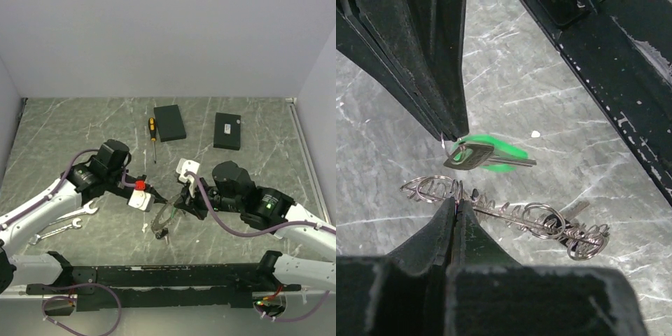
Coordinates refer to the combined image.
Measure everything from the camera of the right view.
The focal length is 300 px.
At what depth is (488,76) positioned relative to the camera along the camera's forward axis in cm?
39.8

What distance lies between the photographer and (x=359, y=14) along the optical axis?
0.275 ft

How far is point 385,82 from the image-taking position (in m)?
0.10

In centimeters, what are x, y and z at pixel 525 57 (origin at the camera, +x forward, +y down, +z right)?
(38.8, -13.9, 2.6)

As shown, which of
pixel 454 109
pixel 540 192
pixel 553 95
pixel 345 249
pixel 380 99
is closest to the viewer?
pixel 454 109

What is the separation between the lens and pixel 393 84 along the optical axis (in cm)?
10.4

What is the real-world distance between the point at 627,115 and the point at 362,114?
1.225 ft

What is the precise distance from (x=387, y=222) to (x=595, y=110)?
0.29 m

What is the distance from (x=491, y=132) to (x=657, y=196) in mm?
190

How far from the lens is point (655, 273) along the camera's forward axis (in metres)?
0.29

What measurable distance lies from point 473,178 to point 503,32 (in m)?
0.20

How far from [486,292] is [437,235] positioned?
6.5cm

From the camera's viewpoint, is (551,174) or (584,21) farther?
(584,21)

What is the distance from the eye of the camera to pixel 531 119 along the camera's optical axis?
36.3 cm

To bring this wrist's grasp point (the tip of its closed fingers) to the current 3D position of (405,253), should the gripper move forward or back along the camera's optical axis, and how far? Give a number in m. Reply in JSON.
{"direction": "back", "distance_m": 0.070}

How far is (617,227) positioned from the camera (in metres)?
0.30

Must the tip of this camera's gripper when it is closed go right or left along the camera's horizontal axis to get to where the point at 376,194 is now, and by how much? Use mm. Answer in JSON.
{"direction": "left", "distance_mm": 156}

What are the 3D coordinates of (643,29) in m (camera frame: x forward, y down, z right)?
(0.345, -0.151, 0.150)

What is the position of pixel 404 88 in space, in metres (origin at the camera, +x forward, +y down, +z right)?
(0.106, -0.029, -0.036)

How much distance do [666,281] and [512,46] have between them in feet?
1.03

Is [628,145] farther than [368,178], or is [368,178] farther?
[368,178]

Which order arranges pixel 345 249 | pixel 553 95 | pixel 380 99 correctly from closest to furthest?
pixel 553 95 → pixel 345 249 → pixel 380 99

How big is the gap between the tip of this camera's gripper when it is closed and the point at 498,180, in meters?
0.21

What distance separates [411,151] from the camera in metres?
0.41

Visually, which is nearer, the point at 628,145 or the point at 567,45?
the point at 628,145

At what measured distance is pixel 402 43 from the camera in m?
0.09

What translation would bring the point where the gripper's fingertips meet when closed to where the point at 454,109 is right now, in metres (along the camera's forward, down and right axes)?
(-0.027, -0.042, 0.002)
